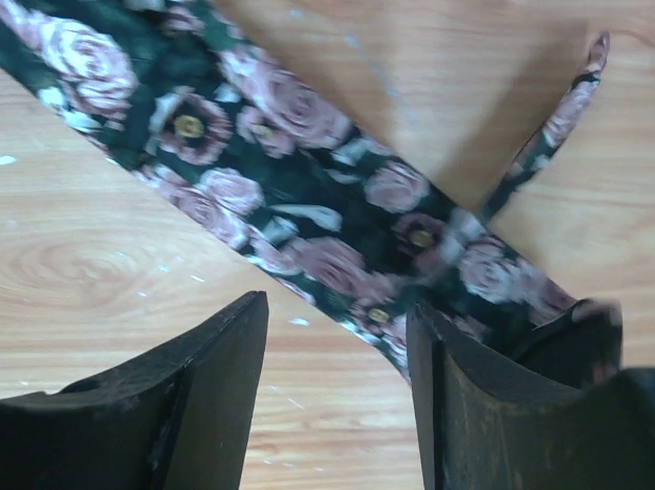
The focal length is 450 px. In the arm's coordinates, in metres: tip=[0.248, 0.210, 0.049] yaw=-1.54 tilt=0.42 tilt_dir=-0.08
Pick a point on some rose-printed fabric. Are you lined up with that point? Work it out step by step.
Rose-printed fabric: pixel (145, 68)
Where the gripper would land: (333, 264)
Offset right in the image ~ -0.055 m
Offset up in the image ~ 0.072 m
Image right, in the arm's axes = (cos(yaw), sin(yaw)) = (cos(-1.54), sin(-1.54)) = (0.031, -1.000)
Image up, in the arm's axes = (-sin(yaw), cos(yaw)) = (1.000, 0.031)
Move = offset right * image right + offset up * image up = -0.055 * (0.031, -1.000) + 0.072 * (1.000, 0.031) = (0.070, 0.057) m
New position = tip + move = (0.248, 0.210) + (0.070, 0.057) = (0.318, 0.267) m
Distance to move = sqrt(0.070**2 + 0.057**2) = 0.090 m
Lined up (within 0.02 m)? 0.090 >= 0.02, so no
